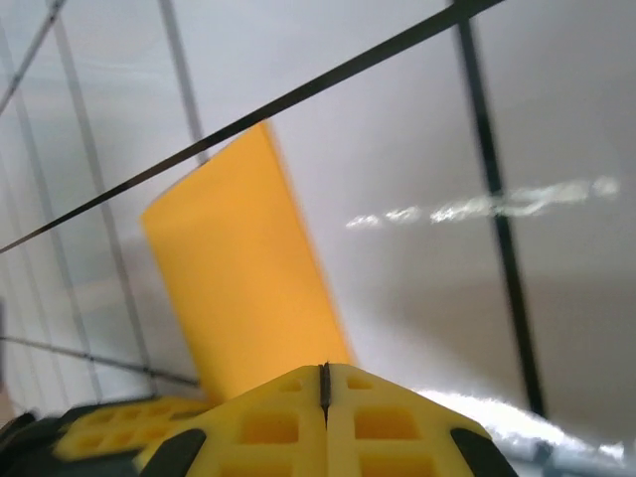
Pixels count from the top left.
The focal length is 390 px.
**Question:** If you measured from the camera, would the point at (376, 367) or the point at (573, 31) be closer?
**Answer:** the point at (573, 31)

**Question:** Can you tell how far the point at (229, 359) is from the camera?
**Answer:** 16.3 cm

**Question:** Quick one: the point at (40, 114) or the point at (103, 204), which is farther out from the camera?
**Answer:** the point at (40, 114)

**Question:** Camera-to-point at (96, 98) range?
**Answer:** 19.5 cm

